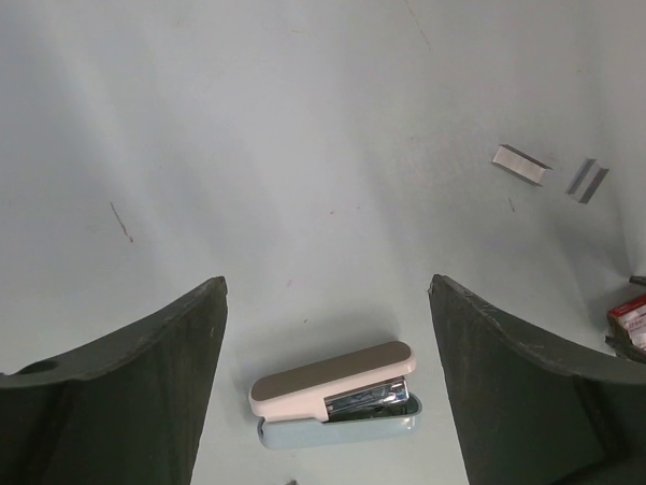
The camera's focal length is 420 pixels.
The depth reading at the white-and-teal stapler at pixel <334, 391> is 25.5 cm.
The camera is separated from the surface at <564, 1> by 24.6 cm.
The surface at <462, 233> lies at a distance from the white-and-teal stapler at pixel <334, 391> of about 12.8 cm.
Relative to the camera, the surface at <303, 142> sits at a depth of 24.7 cm.
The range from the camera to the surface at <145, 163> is 24.0 cm.
